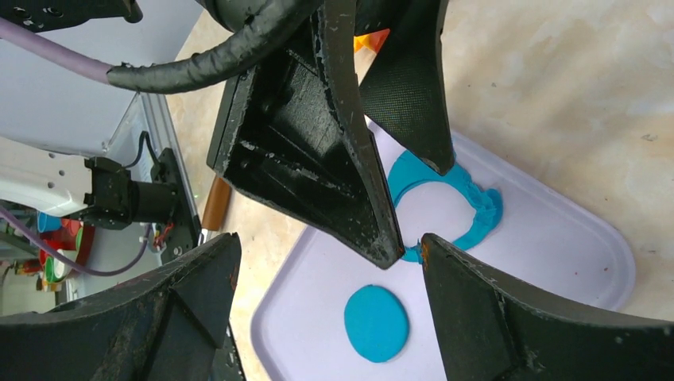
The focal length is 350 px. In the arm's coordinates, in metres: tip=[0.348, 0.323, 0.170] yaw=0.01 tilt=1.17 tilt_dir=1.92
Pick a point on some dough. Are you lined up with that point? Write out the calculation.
Dough: at (477, 210)
Going straight down, the gripper lands at: (450, 247)
Error right in the picture ~ 0.025 m
Error up in the picture ~ 0.026 m
Picture right, in the arm's axes = (cos(yaw), sin(yaw)) = (cos(0.01), sin(0.01)) = (1.000, 0.010)
Picture up, in the arm's axes = (-sin(yaw), cos(yaw)) = (-0.010, 1.000)
Move = error right * picture right + error up * picture up = 0.025 * (1.000, 0.010) + 0.026 * (-0.010, 1.000) = (0.025, 0.026) m
New position = tip + move = (0.348, 0.323) + (0.025, 0.026) = (0.373, 0.349) m
Length of the move = sqrt(0.025**2 + 0.026**2) = 0.036 m
Lined up (within 0.02 m)? 0.036 >= 0.02, so no
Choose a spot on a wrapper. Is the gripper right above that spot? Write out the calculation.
Wrapper: at (377, 323)
Going straight down, the gripper lands at: (450, 247)
Error right in the picture ~ -0.067 m
Error up in the picture ~ -0.063 m
Picture right, in the arm's axes = (cos(yaw), sin(yaw)) = (cos(0.01), sin(0.01)) = (1.000, 0.010)
Picture up, in the arm's axes = (-sin(yaw), cos(yaw)) = (-0.010, 1.000)
Move = error right * picture right + error up * picture up = -0.067 * (1.000, 0.010) + (-0.063) * (-0.010, 1.000) = (-0.066, -0.064) m
New position = tip + move = (0.348, 0.323) + (-0.066, -0.064) = (0.282, 0.259) m
Length of the move = sqrt((-0.066)**2 + (-0.064)**2) = 0.092 m
Lined up (within 0.02 m)? 0.092 >= 0.02, so no
